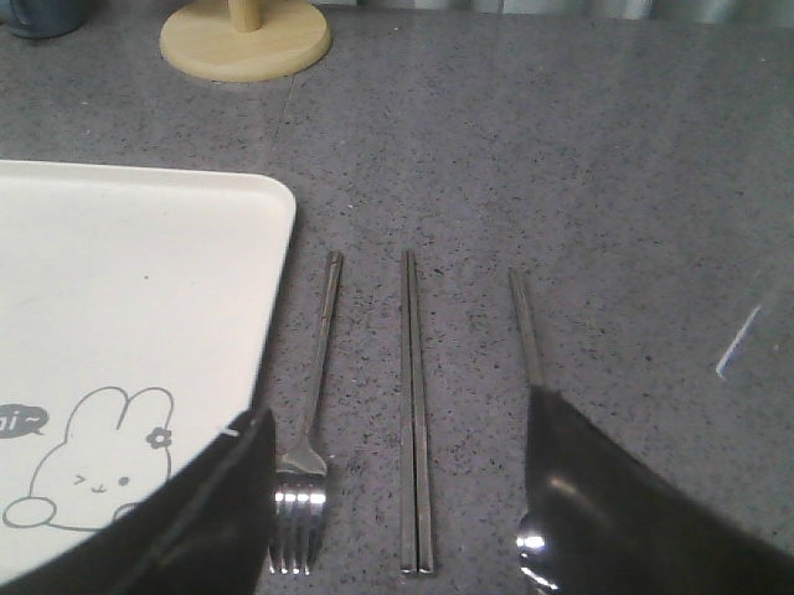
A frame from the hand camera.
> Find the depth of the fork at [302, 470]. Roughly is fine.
The estimated depth of the fork at [302, 470] from the camera is 28 cm.
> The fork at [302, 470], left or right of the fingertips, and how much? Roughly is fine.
Relative to the jaws, the side-to-side position of the fork at [302, 470] is 5 cm left.
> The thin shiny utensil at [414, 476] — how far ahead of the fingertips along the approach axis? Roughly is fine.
For the fingertips to be even with the thin shiny utensil at [414, 476], the arm must advance 14 cm.
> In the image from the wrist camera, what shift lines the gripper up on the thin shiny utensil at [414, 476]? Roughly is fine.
The gripper is lined up with the thin shiny utensil at [414, 476] once it moves 1 cm right and 11 cm down.
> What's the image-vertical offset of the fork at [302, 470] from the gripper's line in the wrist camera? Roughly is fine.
In the gripper frame, the vertical correction needed to align with the fork at [302, 470] is 11 cm down.
